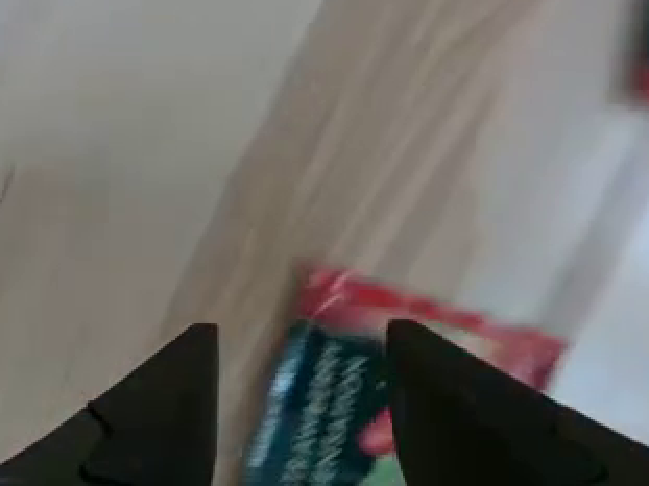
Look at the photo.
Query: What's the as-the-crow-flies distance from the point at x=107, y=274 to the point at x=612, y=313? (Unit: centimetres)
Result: 13.9 cm.
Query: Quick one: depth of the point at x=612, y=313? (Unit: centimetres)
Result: 19.6 cm.
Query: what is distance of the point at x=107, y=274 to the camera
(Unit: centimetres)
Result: 12.9 cm.
